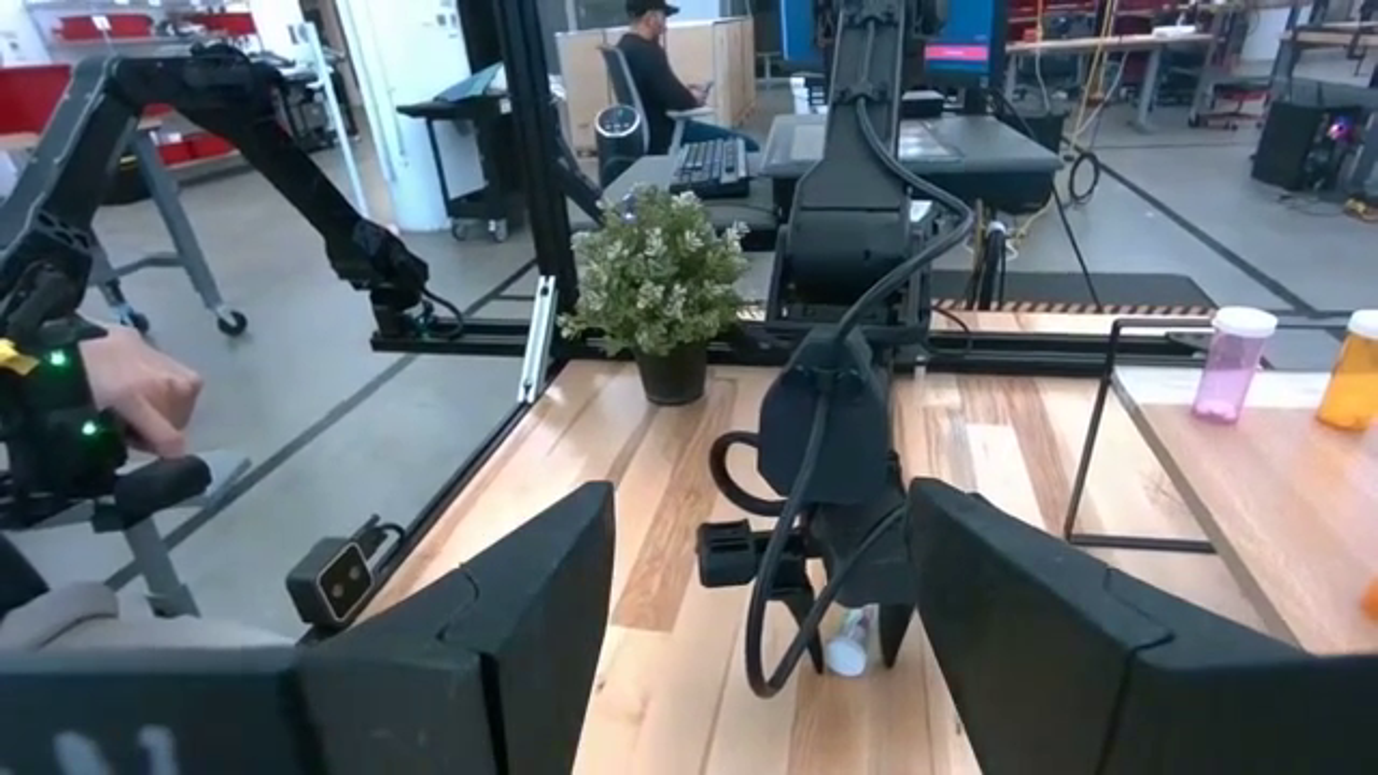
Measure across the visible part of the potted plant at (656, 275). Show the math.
Actual size ≈ 16.1 cm
Edges: (622, 350), (693, 196)
Size in pixels = sqrt((693 - 622)^2 + (350 - 196)^2) = 170 px
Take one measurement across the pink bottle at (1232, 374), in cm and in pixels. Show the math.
Actual size ≈ 6.6 cm
Edges: (1221, 423), (1248, 307)
Size in pixels = sqrt((1248 - 1221)^2 + (423 - 307)^2) = 119 px
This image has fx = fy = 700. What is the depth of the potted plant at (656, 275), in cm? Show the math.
Distance from the camera = focal length * actual size / size in pixels = 700 * 16.1 / 170 = 66.3 cm
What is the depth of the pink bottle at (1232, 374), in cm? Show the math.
Distance from the camera = focal length * actual size / size in pixels = 700 * 6.6 / 119 = 38.8 cm
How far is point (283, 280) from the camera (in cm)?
412.8
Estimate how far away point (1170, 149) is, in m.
5.004
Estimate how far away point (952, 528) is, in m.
0.088
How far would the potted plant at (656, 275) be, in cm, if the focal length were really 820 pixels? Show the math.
Distance from the camera = focal length * actual size / size in pixels = 820 * 16.1 / 170 = 77.7 cm
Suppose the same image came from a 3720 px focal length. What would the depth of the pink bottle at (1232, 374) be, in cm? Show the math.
Distance from the camera = focal length * actual size / size in pixels = 3720 * 6.6 / 119 = 206.3 cm
